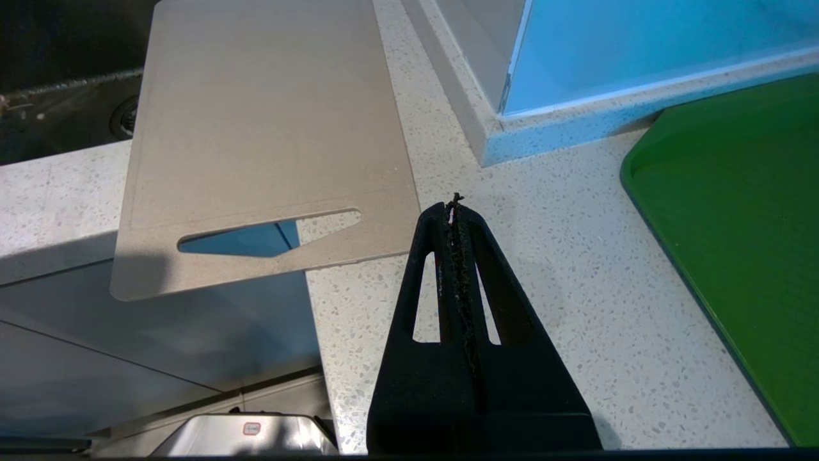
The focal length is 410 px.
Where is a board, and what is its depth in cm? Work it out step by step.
Pixel: (269, 128)
Edge pixels: (130, 153), (397, 107)
Size in pixels = √((397 - 130)² + (153 - 107)²) = 271 px
True size ≈ 26.0 cm
Depth = focal length × true size / size in pixels = 410 × 26.0 / 271 = 39.3 cm
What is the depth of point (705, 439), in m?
0.282
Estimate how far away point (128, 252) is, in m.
0.350
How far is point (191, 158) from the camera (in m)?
0.392
